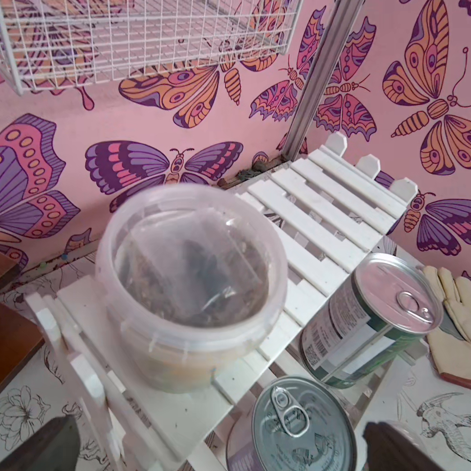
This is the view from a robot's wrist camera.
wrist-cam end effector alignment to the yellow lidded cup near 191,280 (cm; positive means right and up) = (-1.0, 3.8)
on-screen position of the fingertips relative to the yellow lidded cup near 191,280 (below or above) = below
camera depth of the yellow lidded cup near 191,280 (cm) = 10.2
